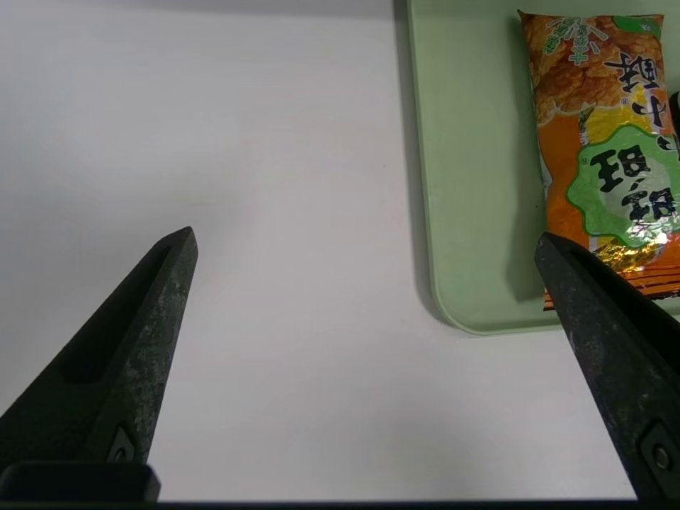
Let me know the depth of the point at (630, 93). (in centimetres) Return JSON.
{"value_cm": 28.3}
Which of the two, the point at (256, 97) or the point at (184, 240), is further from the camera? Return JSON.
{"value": "point at (256, 97)"}
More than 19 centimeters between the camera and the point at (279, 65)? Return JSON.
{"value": true}
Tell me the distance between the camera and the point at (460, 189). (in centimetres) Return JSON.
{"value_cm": 31.9}
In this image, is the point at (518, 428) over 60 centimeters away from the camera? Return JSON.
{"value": false}
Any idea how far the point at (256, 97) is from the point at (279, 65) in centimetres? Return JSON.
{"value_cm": 2.8}
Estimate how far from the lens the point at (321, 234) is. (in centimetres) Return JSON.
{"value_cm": 29.8}
